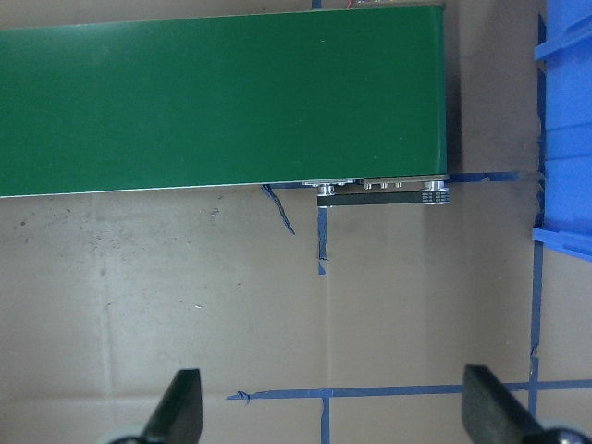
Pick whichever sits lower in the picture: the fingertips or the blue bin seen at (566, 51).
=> the fingertips
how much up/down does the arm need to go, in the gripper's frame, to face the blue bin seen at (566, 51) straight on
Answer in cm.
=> up by 19.6 cm
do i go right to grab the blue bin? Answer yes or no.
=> yes
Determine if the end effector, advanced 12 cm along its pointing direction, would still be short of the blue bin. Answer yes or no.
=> yes
